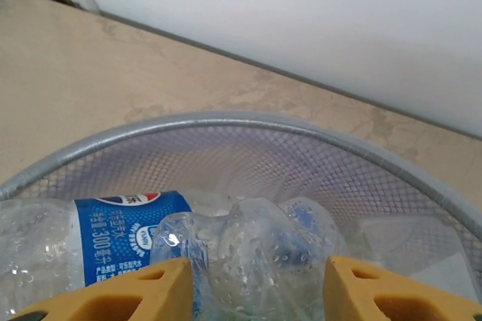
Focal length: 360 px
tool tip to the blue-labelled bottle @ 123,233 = 0.056 m
